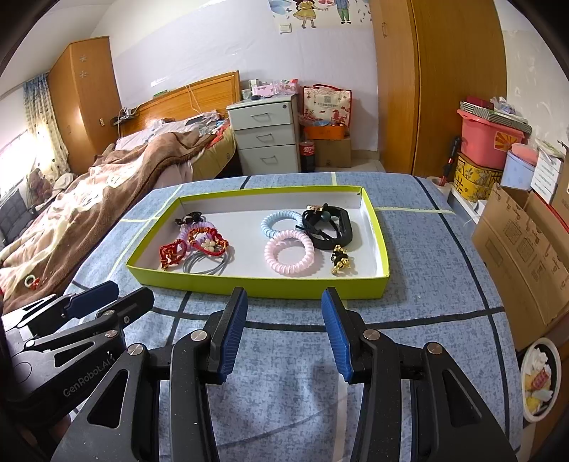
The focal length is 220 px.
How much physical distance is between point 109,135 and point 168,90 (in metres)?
0.791

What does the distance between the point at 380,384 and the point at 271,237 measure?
0.209 metres

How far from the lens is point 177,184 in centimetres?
77.0

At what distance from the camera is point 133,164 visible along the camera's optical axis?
97.3cm

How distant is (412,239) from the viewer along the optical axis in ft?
0.737

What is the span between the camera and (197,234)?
26.9 cm

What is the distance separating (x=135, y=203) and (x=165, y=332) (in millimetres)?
609

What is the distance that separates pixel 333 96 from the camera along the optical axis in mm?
1241

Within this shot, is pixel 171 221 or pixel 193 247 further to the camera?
pixel 171 221

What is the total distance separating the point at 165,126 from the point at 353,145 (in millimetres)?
1509

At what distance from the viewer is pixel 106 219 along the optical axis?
0.513 metres

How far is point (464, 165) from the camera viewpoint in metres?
0.664

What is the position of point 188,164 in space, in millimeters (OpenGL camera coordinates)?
(-440, 349, -910)

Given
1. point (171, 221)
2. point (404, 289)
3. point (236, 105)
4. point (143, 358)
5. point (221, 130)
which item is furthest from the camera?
point (221, 130)

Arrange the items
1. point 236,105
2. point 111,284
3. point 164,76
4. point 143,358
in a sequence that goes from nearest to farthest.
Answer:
point 143,358
point 111,284
point 236,105
point 164,76

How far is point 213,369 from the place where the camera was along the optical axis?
0.064m

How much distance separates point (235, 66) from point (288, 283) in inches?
71.79

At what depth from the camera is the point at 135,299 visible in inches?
4.81

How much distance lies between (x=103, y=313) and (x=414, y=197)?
1.247 feet

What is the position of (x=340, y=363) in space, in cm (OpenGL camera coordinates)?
(2.3, -4.9, -7.3)

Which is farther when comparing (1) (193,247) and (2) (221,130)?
(2) (221,130)

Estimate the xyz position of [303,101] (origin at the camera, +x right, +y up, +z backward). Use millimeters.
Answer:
(144, 966, -1311)

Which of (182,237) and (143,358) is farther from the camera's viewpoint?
(182,237)
